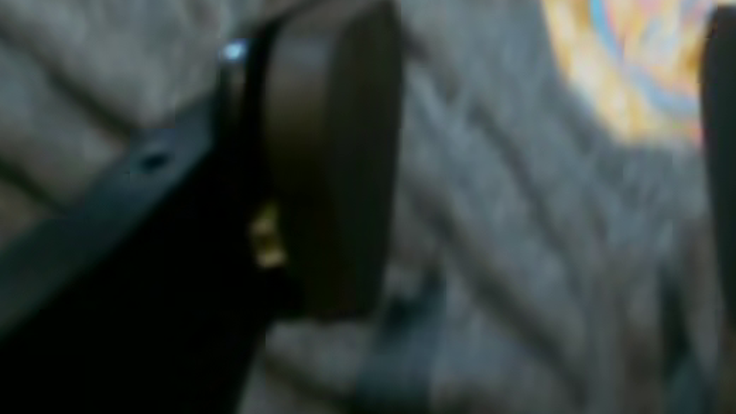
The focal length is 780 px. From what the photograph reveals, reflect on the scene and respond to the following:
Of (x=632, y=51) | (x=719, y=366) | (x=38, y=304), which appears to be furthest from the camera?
(x=632, y=51)

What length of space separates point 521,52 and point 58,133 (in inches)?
5.24

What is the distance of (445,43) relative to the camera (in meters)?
0.245

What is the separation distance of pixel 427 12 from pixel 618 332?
117mm

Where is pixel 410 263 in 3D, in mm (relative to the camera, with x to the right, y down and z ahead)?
(13, 15, 217)

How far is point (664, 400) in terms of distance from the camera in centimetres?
20.2

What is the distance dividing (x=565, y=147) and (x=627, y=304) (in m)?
0.051

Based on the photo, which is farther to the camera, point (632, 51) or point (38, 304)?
point (632, 51)

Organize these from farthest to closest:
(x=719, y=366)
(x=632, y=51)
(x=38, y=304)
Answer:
(x=632, y=51), (x=719, y=366), (x=38, y=304)

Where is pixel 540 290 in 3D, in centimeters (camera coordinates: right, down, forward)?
(4.8, 2.3, 21.2)

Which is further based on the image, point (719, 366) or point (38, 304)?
point (719, 366)

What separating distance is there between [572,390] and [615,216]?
0.051 meters

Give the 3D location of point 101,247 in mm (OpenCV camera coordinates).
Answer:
(-21, 3, 72)

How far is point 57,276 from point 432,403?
5.78 inches

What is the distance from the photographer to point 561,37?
0.253m

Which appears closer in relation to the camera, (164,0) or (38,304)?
(38,304)

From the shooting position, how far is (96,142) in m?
0.212

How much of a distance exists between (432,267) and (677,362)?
0.071 m

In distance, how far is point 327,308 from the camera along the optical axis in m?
0.100

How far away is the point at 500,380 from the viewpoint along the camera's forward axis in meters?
0.206

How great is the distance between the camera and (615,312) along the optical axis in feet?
0.685

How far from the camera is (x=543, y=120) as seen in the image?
0.235 m

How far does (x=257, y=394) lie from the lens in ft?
0.662
